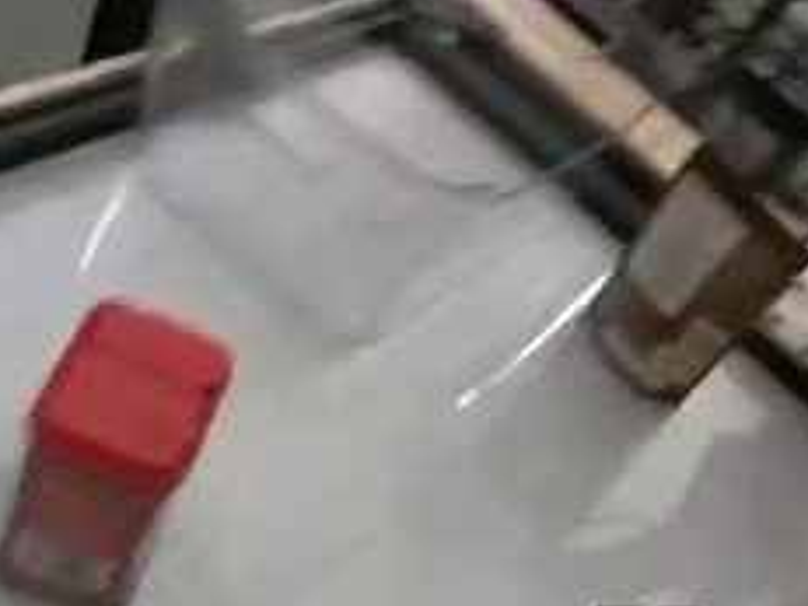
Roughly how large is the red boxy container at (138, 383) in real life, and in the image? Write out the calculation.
Physical size ~ 10.1 cm
Edge pixels: (37, 594), (169, 316)
Size in the image = sqrt((169 - 37)**2 + (594 - 316)**2) = 308 px
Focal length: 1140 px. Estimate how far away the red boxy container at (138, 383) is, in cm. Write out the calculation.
Distance from the camera = focal length * physical size / size in the image = 1140 * 10.1 / 308 = 37.4 cm
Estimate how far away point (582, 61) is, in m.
0.752
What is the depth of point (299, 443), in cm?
46.9
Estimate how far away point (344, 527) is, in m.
0.454
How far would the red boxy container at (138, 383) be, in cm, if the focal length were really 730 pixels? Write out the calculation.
Distance from the camera = focal length * physical size / size in the image = 730 * 10.1 / 308 = 23.9 cm
